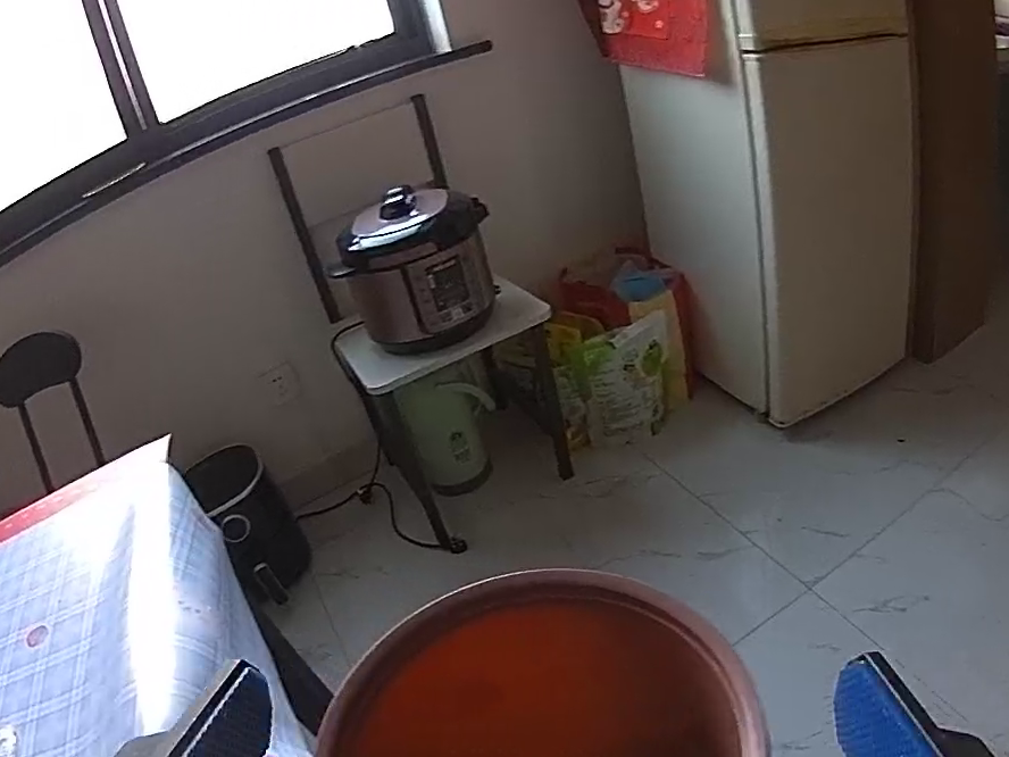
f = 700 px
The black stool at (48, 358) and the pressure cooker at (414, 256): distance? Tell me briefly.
It's about 73.1 cm.
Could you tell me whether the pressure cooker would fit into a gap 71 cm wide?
Yep.
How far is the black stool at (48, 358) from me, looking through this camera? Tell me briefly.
That's 106.2 cm.
